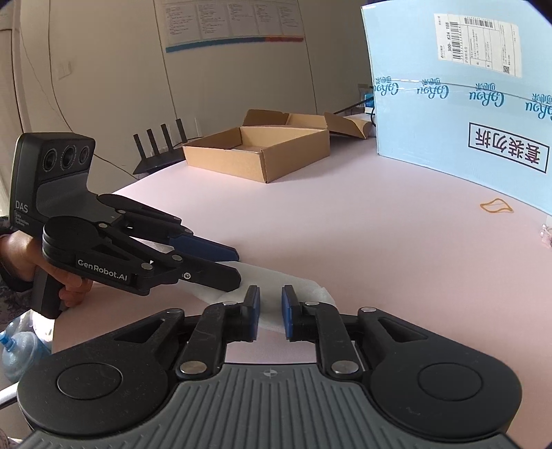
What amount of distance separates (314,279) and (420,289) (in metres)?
0.081

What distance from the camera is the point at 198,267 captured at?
0.546 ft

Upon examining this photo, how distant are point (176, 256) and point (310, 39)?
7.607 ft

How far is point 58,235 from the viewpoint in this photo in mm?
121

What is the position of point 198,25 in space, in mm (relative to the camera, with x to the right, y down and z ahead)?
(-450, -1336, 1227)

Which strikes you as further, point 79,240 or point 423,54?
point 423,54

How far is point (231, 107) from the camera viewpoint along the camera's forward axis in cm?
160.7

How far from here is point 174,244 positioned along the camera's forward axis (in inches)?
8.07

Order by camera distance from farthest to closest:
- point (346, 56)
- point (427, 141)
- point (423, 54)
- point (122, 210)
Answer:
point (346, 56) → point (427, 141) → point (423, 54) → point (122, 210)

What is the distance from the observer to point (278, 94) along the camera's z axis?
1.778 meters

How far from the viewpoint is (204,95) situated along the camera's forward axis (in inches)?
57.77

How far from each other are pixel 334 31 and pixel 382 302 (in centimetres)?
261.9

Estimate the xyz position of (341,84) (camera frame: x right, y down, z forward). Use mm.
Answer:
(704, -1404, 2115)

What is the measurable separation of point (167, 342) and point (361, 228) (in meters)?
0.210

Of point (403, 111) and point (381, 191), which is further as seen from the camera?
point (403, 111)

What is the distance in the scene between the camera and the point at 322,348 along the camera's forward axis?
65 millimetres

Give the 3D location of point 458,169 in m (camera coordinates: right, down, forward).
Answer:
(0.282, -0.091, 0.296)

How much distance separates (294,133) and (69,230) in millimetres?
448

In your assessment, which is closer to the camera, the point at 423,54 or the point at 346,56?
the point at 423,54

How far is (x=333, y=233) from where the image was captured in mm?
237

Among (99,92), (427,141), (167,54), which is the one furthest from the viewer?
(167,54)

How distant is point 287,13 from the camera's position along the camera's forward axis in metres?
1.518

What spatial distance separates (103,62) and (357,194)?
156.8 centimetres
